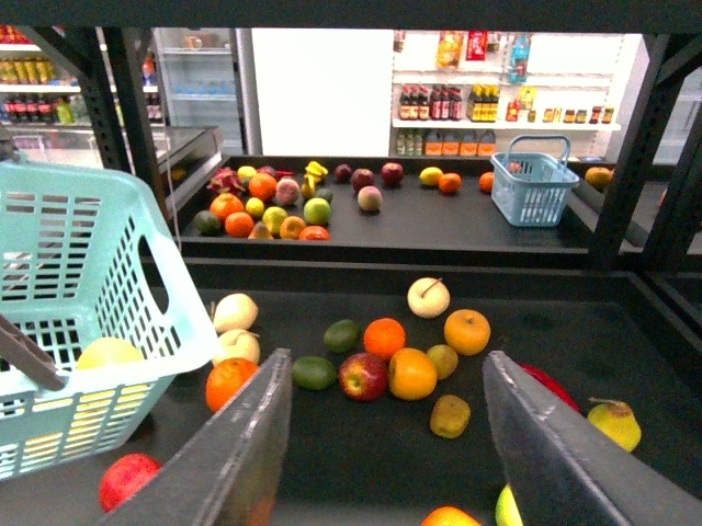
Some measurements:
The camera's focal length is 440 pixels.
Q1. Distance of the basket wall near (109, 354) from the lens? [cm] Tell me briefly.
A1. The distance between the lens and the basket wall near (109, 354) is 41.1 centimeters.

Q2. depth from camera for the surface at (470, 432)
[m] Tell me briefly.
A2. In this image, the depth of the surface at (470, 432) is roughly 0.676 meters.

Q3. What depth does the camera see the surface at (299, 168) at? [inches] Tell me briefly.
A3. The camera is separated from the surface at (299, 168) by 66.5 inches.

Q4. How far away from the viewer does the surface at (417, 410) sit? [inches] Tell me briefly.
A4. The surface at (417, 410) lies at roughly 28.0 inches from the camera.

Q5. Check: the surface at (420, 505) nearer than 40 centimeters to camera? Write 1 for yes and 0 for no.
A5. 0

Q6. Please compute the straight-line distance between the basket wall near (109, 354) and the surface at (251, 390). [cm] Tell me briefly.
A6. Between the basket wall near (109, 354) and the surface at (251, 390), the distance is 39.4 centimeters.

